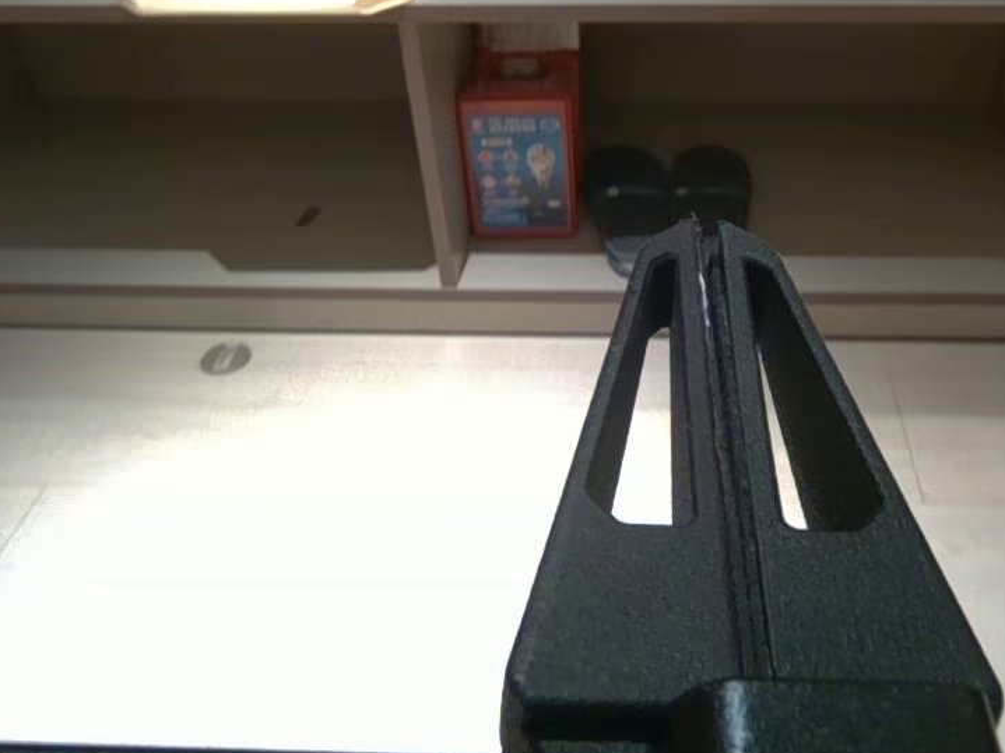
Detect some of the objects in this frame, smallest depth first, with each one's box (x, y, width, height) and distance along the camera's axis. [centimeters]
1. red box: [458, 52, 123, 185], 108.5 cm
2. black slipper: [581, 147, 91, 130], 120.1 cm
3. black slipper: [671, 145, 81, 84], 122.2 cm

